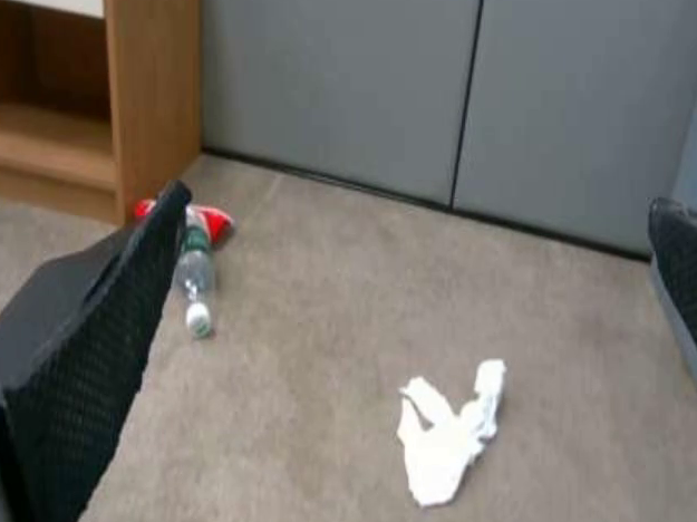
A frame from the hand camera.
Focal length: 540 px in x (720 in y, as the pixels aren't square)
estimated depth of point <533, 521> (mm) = 598
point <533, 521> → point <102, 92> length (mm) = 1083
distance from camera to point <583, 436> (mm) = 699
